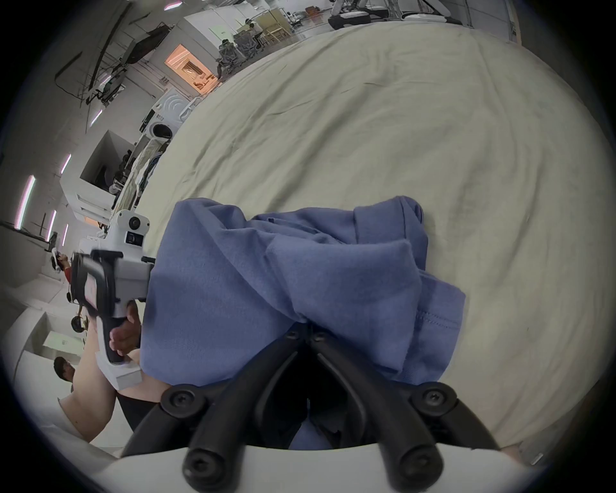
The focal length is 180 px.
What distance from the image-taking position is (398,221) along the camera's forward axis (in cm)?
9.8

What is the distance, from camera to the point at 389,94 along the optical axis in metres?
0.146

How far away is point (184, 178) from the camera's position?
0.317 metres

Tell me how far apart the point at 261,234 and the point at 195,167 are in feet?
1.023

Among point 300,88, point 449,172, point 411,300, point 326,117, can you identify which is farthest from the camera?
point 300,88

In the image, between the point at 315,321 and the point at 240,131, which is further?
the point at 240,131

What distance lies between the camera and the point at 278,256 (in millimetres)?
99

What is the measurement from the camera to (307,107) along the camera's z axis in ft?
0.647

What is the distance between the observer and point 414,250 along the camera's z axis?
3.74 inches

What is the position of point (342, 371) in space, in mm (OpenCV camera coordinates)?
(15, 55, 67)

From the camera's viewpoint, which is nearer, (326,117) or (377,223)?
(377,223)

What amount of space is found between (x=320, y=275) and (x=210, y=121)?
562 mm

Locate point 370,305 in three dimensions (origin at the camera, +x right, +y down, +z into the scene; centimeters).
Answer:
(3.0, 2.8, 8.3)

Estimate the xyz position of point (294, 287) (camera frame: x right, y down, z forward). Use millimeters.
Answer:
(-7, 21, 93)

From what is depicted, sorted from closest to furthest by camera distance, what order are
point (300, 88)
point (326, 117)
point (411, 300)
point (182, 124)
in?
1. point (411, 300)
2. point (326, 117)
3. point (300, 88)
4. point (182, 124)

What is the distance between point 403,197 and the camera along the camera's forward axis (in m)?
0.102

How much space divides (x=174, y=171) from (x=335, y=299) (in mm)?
550

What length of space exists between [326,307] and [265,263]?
0.045m

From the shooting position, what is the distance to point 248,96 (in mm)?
330

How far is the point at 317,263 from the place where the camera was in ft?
0.289

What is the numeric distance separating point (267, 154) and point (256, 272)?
0.504 ft

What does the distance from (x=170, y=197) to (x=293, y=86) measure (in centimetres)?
34.9

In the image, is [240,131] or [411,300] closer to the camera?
[411,300]
